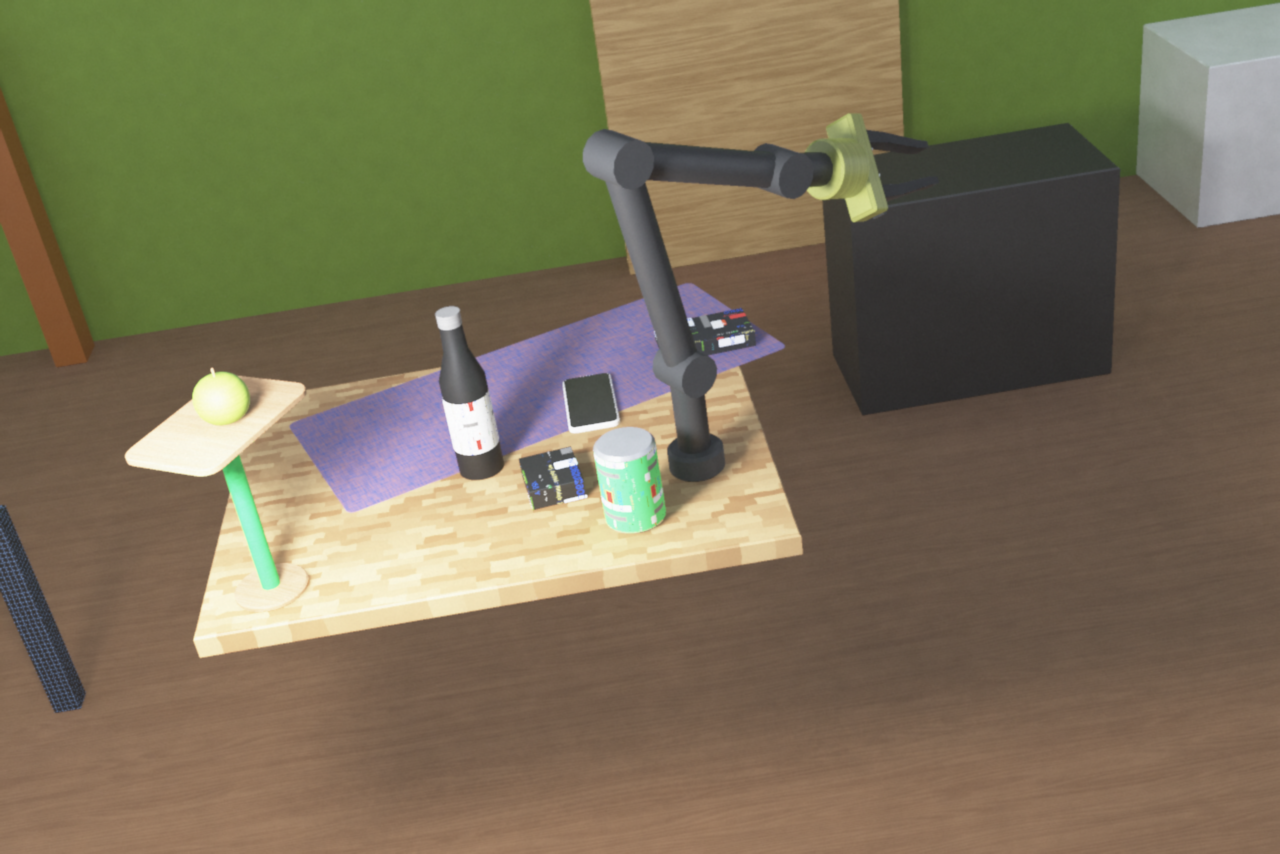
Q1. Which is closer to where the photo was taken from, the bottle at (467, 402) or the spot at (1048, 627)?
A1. The bottle at (467, 402) is in front.

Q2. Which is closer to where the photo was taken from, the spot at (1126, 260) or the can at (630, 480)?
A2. The can at (630, 480) is in front.

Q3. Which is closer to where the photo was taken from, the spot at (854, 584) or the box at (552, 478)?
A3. The box at (552, 478) is in front.

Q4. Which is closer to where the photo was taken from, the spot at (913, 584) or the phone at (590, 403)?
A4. The phone at (590, 403) is in front.

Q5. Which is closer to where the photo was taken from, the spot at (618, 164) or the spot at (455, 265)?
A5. The spot at (618, 164) is in front.

